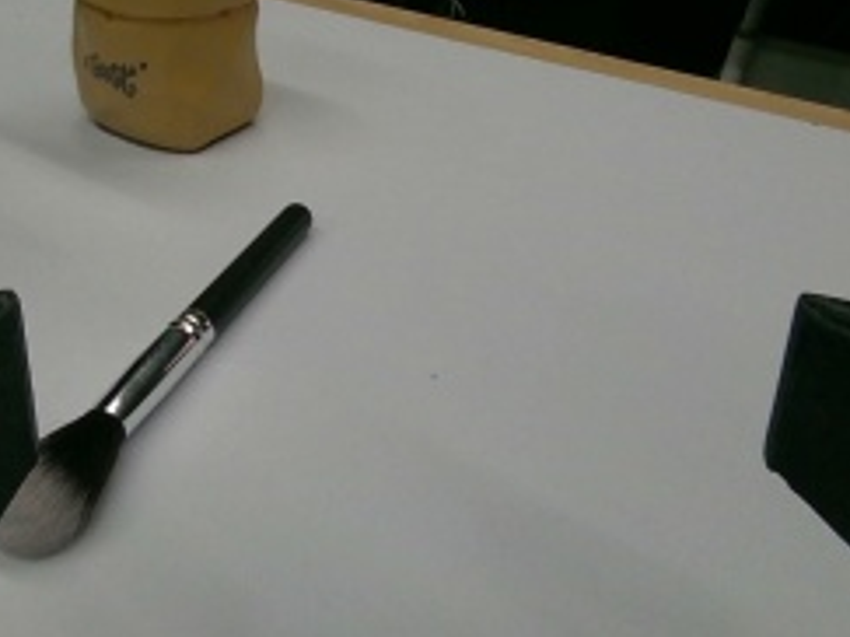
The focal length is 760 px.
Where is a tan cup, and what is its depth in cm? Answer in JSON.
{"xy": [166, 1], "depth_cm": 29.1}
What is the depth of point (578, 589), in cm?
16.6
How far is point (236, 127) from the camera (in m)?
0.342
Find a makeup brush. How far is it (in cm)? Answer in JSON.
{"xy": [47, 516], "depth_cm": 16.4}
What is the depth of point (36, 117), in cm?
35.6
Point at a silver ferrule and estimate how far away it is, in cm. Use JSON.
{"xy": [187, 341], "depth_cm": 21.4}
